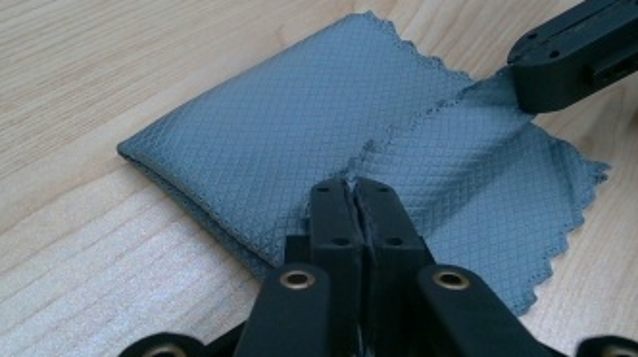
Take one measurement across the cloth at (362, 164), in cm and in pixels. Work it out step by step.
Physical span ≈ 12.9 cm
Edge pixels: (200, 96), (564, 249)
Apparent span = √((564 - 200)² + (249 - 96)²) = 395 px
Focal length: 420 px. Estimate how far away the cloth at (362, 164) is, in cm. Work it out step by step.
Distance = focal length · physical span / apparent span = 420 · 12.9 / 395 = 13.7 cm
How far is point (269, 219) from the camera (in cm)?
10.2
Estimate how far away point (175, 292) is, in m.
0.12
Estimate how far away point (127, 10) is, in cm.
18.1
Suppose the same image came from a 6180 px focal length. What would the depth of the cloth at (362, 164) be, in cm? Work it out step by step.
Distance = focal length · physical span / apparent span = 6180 · 12.9 / 395 = 201.8 cm
